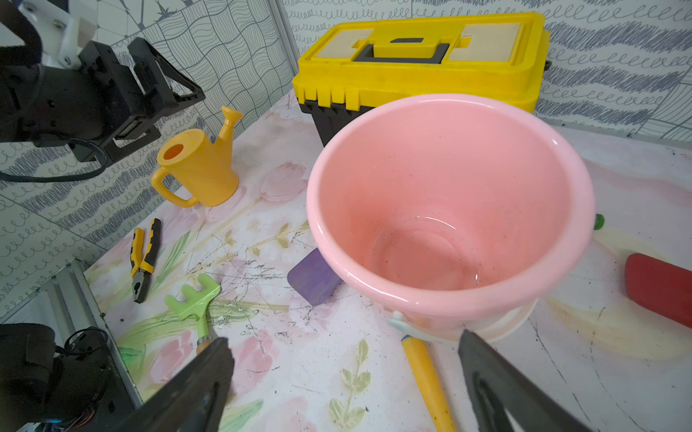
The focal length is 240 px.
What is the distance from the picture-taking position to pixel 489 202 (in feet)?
0.91

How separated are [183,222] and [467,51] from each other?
0.58 metres

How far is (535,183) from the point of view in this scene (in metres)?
0.21

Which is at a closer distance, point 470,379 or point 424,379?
point 470,379

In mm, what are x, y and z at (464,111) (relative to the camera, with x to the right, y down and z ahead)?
(125, -95, 249)

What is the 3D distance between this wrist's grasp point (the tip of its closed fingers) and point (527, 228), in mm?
214

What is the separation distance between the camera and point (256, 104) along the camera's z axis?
0.74 metres

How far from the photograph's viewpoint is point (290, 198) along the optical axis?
0.49 m

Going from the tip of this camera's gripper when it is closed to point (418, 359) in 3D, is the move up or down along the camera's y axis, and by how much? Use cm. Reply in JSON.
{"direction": "down", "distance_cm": 10.3}

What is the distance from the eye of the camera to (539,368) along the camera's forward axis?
0.26 meters

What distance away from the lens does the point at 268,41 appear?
2.295 feet

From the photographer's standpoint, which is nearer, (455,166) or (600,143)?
(455,166)

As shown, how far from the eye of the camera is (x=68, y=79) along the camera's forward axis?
0.660 ft

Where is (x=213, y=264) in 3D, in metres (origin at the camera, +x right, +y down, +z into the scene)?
(-0.231, 0.090, 0.434)

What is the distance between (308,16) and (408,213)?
0.58 metres

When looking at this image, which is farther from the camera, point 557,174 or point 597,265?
point 597,265

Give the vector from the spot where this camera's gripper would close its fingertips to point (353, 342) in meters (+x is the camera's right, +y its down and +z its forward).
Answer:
(0.013, 0.108, 0.218)

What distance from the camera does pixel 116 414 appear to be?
1.049 ft

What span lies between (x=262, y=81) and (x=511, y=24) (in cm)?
63.0

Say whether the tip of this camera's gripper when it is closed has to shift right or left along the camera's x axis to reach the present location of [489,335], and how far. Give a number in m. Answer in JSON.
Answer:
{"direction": "right", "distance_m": 0.107}

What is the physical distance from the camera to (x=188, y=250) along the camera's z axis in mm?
467

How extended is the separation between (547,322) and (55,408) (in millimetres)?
597

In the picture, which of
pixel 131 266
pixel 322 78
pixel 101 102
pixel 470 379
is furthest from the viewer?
pixel 131 266

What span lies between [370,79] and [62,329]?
25.64 inches

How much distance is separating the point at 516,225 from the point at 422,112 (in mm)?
146

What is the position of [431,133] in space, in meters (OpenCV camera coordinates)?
(0.103, -0.083, 0.280)

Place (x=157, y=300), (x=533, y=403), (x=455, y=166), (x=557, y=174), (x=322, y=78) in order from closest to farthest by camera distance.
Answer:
(x=533, y=403) → (x=557, y=174) → (x=455, y=166) → (x=322, y=78) → (x=157, y=300)
